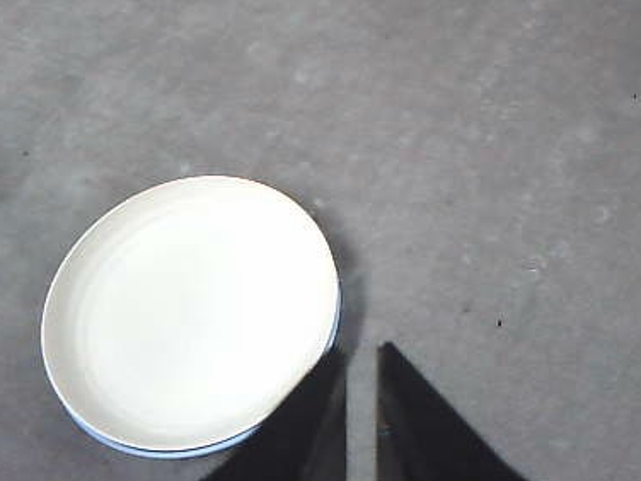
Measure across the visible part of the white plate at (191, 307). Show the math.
True size: about 20.7 cm
Edge pixels: (77, 422), (296, 204)
Apparent size = sqrt((296 - 77)^2 + (422 - 204)^2) = 309 px
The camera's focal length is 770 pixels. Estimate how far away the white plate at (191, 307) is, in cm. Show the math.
Depth = focal length * true size / apparent size = 770 * 20.7 / 309 = 51.6 cm
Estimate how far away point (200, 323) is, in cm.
54.1
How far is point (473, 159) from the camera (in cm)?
60.5
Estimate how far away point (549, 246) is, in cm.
55.0
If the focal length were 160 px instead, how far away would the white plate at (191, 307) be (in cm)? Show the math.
Depth = focal length * true size / apparent size = 160 * 20.7 / 309 = 10.7 cm
